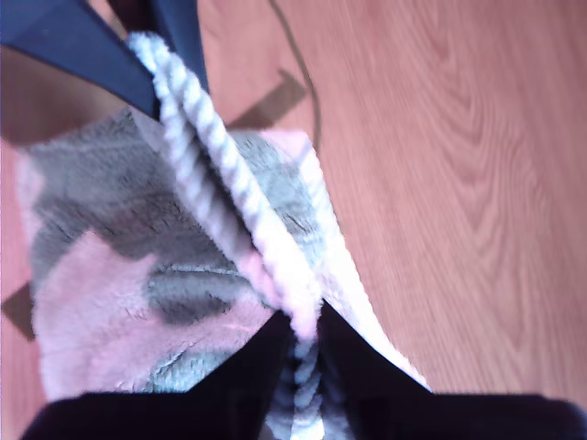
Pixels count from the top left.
- Am I right that the point at column 368, row 422 is closer to the camera than the point at column 419, row 321, or not? Reply YES or NO.
- YES
- hey which is further back, the point at column 448, row 30 or the point at column 531, row 388
Tell me briefly.
- I'd go with the point at column 448, row 30.
- I need the depth offset of the point at column 362, row 300 relative to the point at column 26, row 292, please. Tell me briefly.
- The gap is 1.6 inches.
- Depth of the point at column 327, row 104 from the viewer? Tell me briefly.
- Close to 9.9 inches.
- How far does the point at column 531, row 388 sit from the point at column 327, row 104? Tell me briefly.
- 8.1 inches
- Estimate the true distance between the point at column 26, row 292 and the point at column 448, row 30. Tell me briefly.
- Just about 11.8 inches.
- how far away is the point at column 419, row 321 from the point at column 362, row 300
Tell me briefly.
- The distance is about 1.5 inches.
